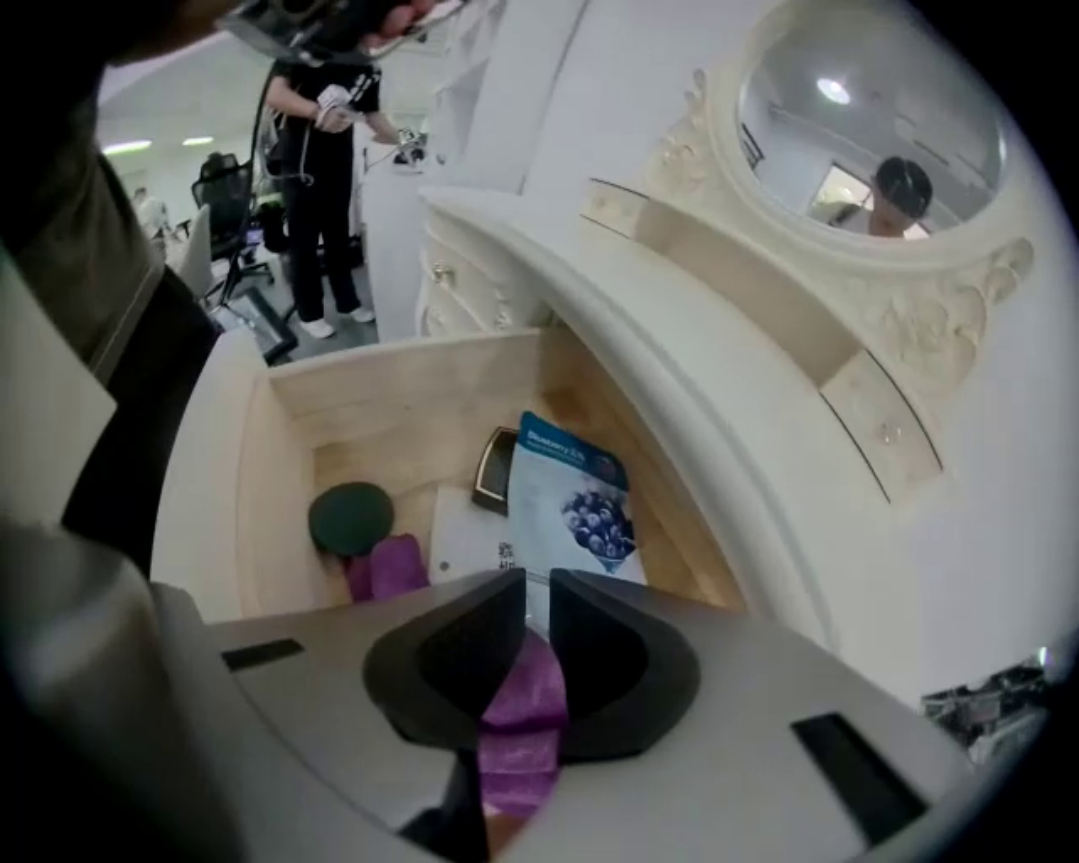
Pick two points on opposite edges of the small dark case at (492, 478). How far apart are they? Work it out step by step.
Actual span: about 6.1 cm
Edge pixels: (488, 509), (499, 427)
Apparent span = sqrt((499 - 488)^2 + (509 - 427)^2) = 83 px
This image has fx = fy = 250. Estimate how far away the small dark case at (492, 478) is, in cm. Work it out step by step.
Distance from the camera = focal length * actual span / apparent span = 250 * 6.1 / 83 = 18.4 cm
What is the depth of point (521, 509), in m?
0.171
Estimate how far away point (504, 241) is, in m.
0.176
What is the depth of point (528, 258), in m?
0.157
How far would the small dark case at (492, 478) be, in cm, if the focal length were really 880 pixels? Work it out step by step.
Distance from the camera = focal length * actual span / apparent span = 880 * 6.1 / 83 = 64.7 cm
